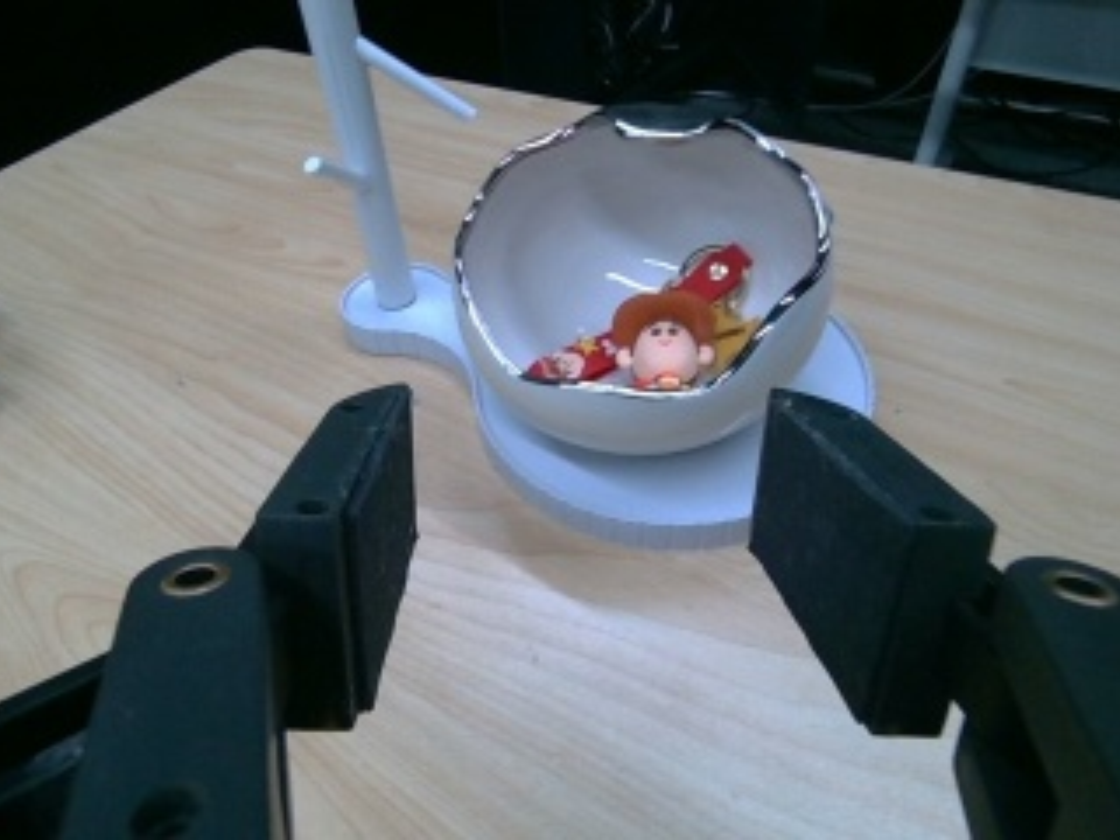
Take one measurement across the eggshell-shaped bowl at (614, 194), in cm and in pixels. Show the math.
Real span ≈ 11.7 cm
Opposite edges: (644, 127), (644, 453)
Span in pixels = 453 - 127 = 326 px
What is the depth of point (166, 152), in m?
0.566
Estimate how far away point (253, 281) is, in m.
0.434
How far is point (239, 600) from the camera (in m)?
0.065
